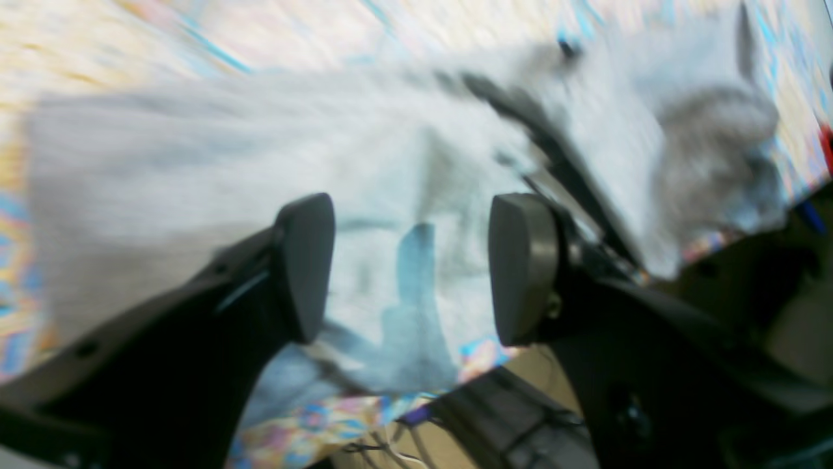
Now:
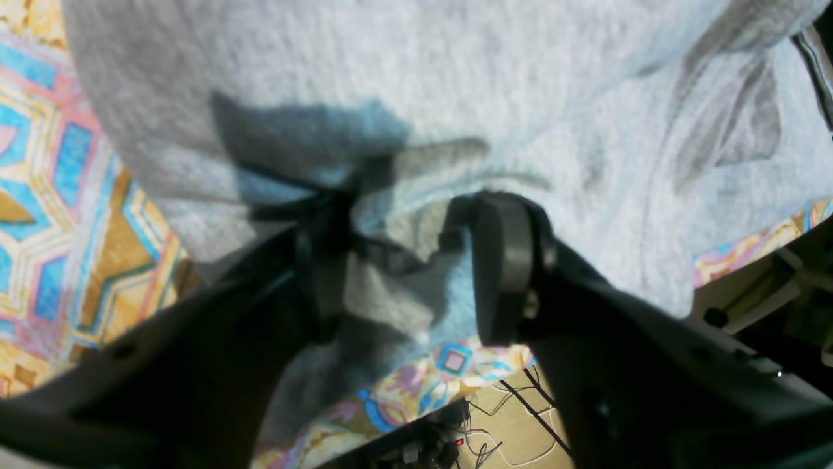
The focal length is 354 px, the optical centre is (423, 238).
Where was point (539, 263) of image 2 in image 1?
on the gripper
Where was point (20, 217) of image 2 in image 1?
out of view
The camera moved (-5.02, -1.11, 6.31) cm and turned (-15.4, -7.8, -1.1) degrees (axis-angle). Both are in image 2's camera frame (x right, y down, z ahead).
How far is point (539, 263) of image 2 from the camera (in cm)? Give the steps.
Same point in image 1: it moves with the camera, so can't triangulate
Depth by eye ≈ 8.2 cm
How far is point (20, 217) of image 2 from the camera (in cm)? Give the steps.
Same point in image 1: out of view, so can't triangulate
Depth by eye ≈ 9.4 cm
